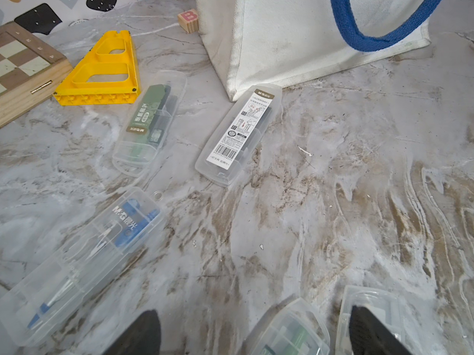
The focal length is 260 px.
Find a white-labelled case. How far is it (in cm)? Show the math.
Position in the image: (238, 133)
Edge pixels: (222, 120), (259, 141)
Span in the image = sqrt((259 - 222)**2 + (141 - 120)**2) = 43 px
Physical span ~ 4.6 cm
Depth = focal length * physical span / span in the image = 260 * 4.6 / 43 = 27.8 cm
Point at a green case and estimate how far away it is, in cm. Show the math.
Position in the image: (150, 122)
Edge pixels: (132, 113), (167, 130)
Span in the image = sqrt((167 - 132)**2 + (130 - 113)**2) = 39 px
Physical span ~ 4.1 cm
Depth = focal length * physical span / span in the image = 260 * 4.1 / 39 = 27.3 cm
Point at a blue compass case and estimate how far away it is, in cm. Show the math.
Position in the image: (83, 263)
Edge pixels: (62, 246), (101, 289)
Span in the image = sqrt((101 - 62)**2 + (289 - 246)**2) = 58 px
Physical span ~ 4.7 cm
Depth = focal length * physical span / span in the image = 260 * 4.7 / 58 = 21.1 cm
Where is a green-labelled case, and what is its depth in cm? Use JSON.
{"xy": [285, 350], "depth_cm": 17.6}
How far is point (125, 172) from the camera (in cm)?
25.8
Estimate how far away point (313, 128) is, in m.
0.294
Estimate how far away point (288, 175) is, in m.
0.260
